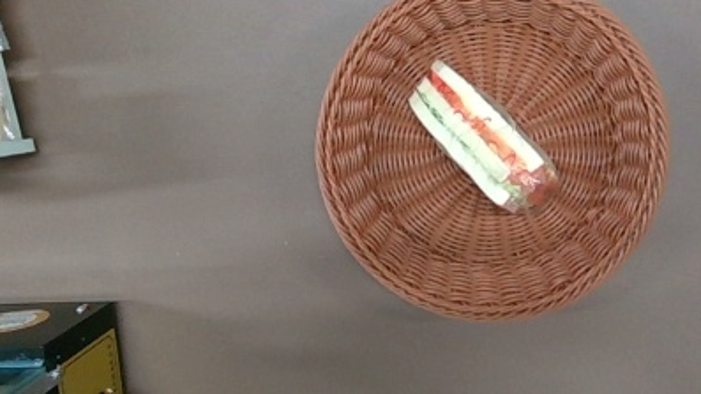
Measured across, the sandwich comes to 5 centimetres.
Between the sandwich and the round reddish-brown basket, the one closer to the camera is the sandwich.
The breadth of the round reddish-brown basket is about 29 centimetres.
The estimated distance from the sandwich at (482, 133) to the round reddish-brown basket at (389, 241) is 15 centimetres.
